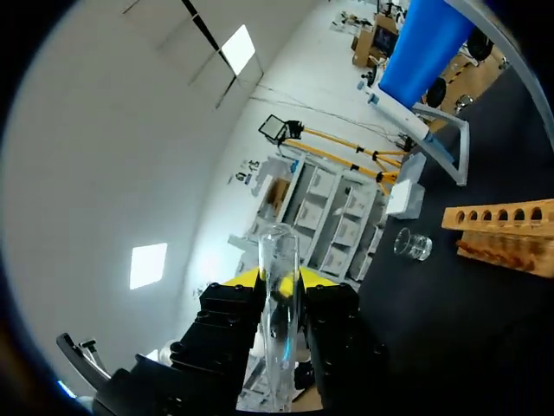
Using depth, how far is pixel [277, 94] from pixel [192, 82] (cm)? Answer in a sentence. The estimated distance from pixel [192, 82] to pixel [277, 94] is 145.2cm.
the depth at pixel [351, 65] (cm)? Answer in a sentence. The depth of pixel [351, 65] is 236.6cm.
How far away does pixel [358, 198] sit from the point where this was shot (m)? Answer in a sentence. Pixel [358, 198] lies at roughly 1.745m from the camera.
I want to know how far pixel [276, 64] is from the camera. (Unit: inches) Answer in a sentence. The camera is separated from pixel [276, 64] by 103.8in.
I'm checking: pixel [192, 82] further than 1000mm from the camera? Yep
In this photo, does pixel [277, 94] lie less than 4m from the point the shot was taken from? Yep
